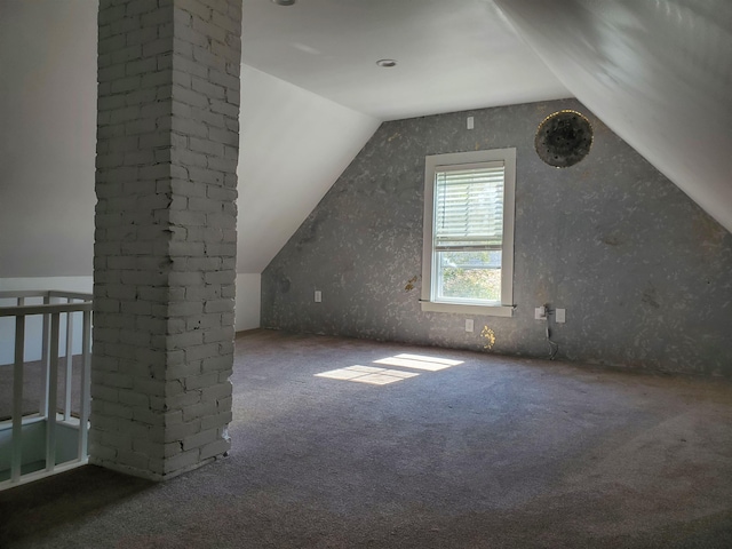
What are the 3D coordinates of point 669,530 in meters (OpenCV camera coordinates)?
(1.01, 0.85, 1.97)

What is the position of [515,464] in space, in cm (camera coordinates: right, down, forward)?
(65, 83, 257)

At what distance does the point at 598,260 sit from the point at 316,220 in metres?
2.90

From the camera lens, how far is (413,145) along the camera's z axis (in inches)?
226

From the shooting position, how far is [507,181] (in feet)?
17.2

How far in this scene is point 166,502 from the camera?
214cm

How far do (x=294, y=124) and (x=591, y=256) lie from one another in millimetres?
2734

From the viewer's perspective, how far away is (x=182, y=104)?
234cm

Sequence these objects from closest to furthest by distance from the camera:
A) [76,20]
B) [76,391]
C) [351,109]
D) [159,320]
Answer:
1. [159,320]
2. [76,20]
3. [76,391]
4. [351,109]

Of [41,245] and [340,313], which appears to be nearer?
[41,245]

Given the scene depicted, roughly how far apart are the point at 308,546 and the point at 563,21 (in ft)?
6.66

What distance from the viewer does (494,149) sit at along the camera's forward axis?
5305mm

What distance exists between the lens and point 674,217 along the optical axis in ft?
15.1

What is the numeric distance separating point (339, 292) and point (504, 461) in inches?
148

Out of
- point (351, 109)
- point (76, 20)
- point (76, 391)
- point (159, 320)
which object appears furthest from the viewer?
point (351, 109)

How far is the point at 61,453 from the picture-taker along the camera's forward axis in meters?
3.36

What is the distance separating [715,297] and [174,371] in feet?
13.2

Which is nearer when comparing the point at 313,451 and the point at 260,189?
the point at 313,451

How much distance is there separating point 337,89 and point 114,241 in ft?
9.22

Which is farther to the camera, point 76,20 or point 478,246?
point 478,246

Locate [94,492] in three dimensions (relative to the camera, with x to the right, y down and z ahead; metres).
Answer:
(-1.02, 0.82, 2.22)

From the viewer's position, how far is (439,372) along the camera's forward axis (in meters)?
4.52

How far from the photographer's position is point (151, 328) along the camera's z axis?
2.35 m
